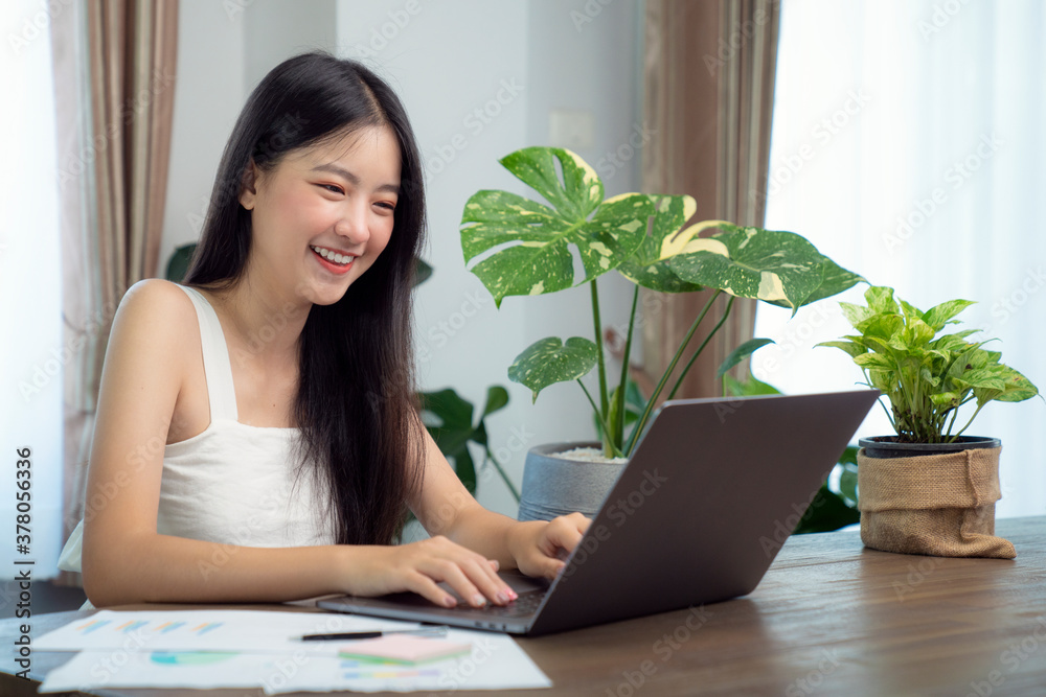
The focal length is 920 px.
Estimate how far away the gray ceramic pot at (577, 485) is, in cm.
146.2
